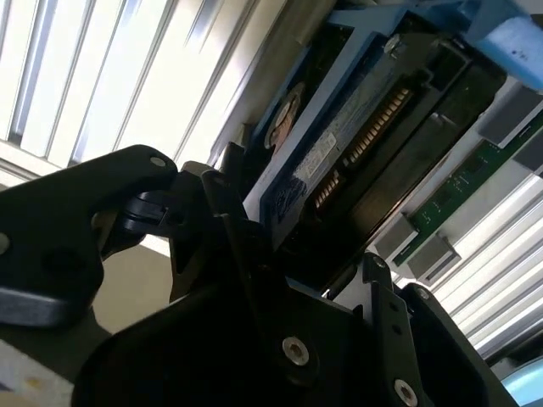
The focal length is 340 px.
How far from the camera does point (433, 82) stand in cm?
7.2

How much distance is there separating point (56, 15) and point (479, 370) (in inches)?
10.18

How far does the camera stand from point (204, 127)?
0.229 meters

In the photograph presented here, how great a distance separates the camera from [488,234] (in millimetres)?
279

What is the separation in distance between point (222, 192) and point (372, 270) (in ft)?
0.182

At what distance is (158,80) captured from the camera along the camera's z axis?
0.212 m

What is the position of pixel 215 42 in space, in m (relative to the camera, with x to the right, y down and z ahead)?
(-0.034, -0.099, 0.201)

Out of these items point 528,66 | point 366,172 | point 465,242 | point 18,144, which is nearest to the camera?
point 528,66

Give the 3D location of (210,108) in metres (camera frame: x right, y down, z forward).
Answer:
(-0.041, -0.065, 0.222)

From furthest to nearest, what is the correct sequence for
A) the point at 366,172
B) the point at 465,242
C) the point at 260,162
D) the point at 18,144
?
1. the point at 465,242
2. the point at 18,144
3. the point at 260,162
4. the point at 366,172

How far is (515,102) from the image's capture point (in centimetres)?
20.9

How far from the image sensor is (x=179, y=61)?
8.13 inches

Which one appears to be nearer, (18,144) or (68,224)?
(68,224)

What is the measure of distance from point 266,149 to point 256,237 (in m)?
0.080

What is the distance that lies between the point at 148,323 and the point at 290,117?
110 mm

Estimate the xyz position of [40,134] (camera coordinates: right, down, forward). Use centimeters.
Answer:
(-16.0, -5.0, 22.9)

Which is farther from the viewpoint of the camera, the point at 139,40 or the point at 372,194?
the point at 139,40

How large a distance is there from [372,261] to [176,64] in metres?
0.170

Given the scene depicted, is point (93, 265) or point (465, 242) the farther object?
point (465, 242)

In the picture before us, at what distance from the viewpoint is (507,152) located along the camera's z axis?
205mm

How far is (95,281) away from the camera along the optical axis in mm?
60

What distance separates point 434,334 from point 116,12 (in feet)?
0.738

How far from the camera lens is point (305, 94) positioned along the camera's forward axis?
145 millimetres
